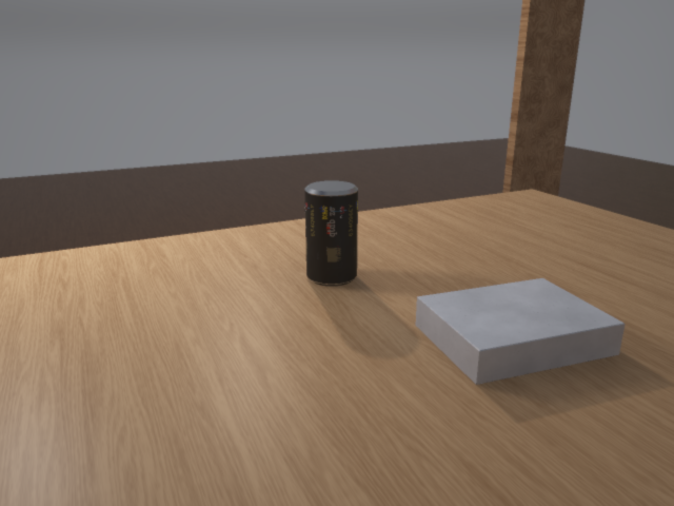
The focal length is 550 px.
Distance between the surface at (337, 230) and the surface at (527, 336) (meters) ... 0.261 m
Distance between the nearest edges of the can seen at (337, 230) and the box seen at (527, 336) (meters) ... 0.131 m
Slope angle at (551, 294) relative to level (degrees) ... 0°
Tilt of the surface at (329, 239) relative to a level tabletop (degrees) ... 90°
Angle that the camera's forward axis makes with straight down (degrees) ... 70°
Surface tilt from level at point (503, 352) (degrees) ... 89°
